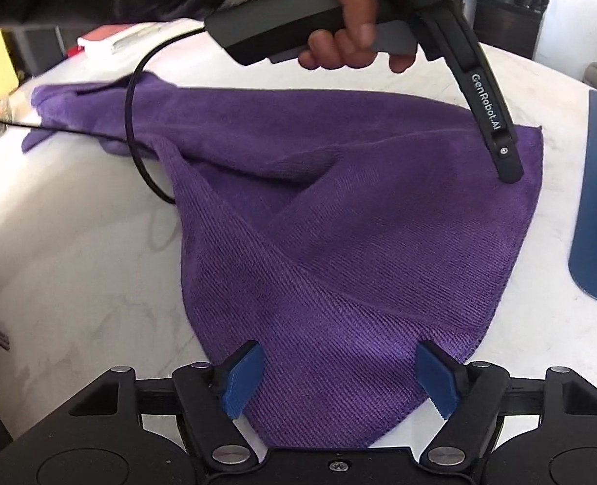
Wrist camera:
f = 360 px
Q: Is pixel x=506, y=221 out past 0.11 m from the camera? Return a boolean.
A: true
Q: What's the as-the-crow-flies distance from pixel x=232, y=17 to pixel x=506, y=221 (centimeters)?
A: Approximately 21 cm.
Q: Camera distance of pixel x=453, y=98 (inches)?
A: 12 in.
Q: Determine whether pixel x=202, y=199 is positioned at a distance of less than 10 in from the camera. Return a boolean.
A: true
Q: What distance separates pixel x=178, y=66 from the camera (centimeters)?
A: It's roughly 42 cm from the lens.
